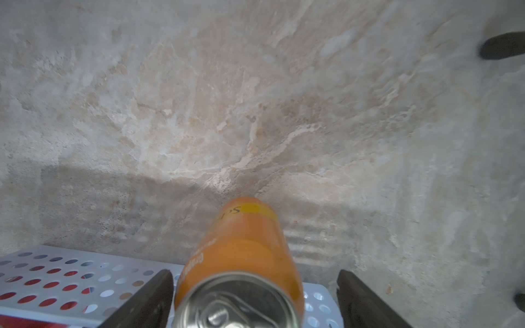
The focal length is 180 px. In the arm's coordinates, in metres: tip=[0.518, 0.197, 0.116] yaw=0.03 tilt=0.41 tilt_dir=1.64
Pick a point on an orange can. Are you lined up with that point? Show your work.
Orange can: pixel (238, 256)
Going straight down, the gripper lands at: (255, 279)
Offset right in the picture ≈ -0.008 m
Offset up in the picture ≈ 0.016 m
Picture right, in the arm's axes = (cos(yaw), sin(yaw)) = (cos(0.03), sin(0.03)) = (1.000, 0.030)
Picture up, in the arm's axes = (-sin(yaw), cos(yaw)) = (-0.030, 1.000)
Move = offset right × picture right + offset up × picture up = -0.008 × (1.000, 0.030) + 0.016 × (-0.030, 1.000) = (-0.008, 0.016) m
Goal = tip + move = (0.518, 0.197) + (-0.008, 0.016) = (0.510, 0.213) m
Length of the move = √((-0.008)² + 0.016²) = 0.018 m
Lined up (within 0.02 m)? 0.018 < 0.02, so yes
